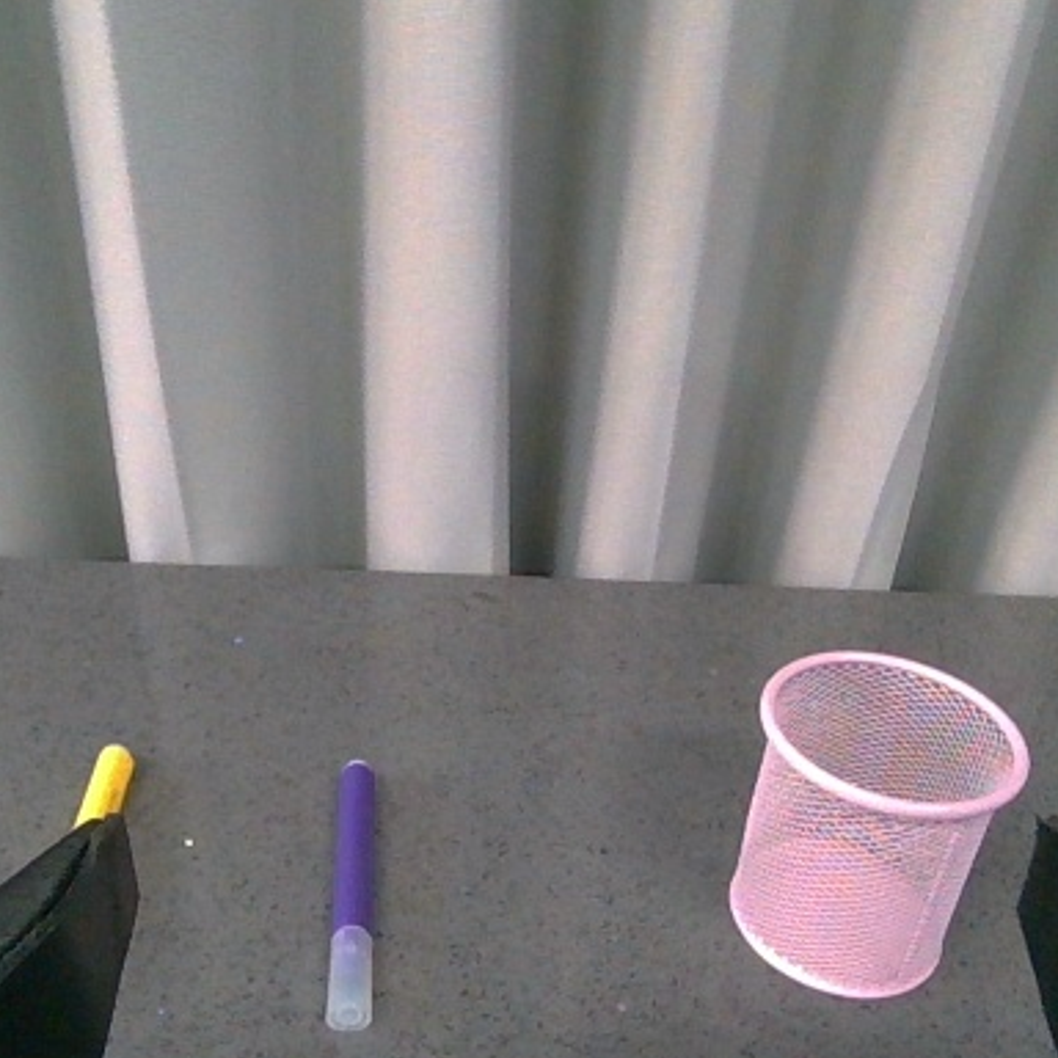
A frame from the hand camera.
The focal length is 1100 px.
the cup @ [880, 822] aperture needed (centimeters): 8
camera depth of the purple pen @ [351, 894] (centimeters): 43
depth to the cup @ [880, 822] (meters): 0.35
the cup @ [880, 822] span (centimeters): 12
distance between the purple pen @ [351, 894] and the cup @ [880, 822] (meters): 0.20
